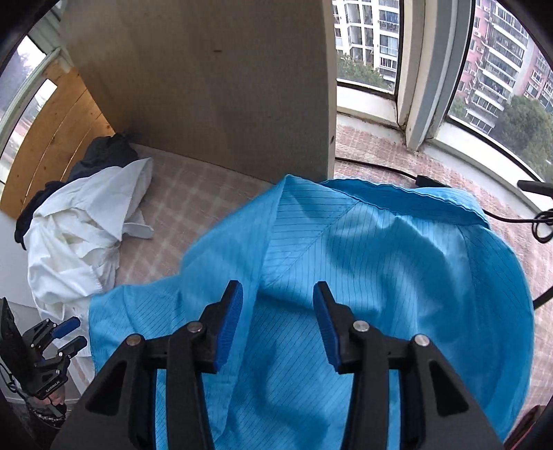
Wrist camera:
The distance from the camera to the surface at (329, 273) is 158 mm.
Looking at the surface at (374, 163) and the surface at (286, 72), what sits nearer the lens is the surface at (286, 72).
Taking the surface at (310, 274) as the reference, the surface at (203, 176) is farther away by 112 mm.
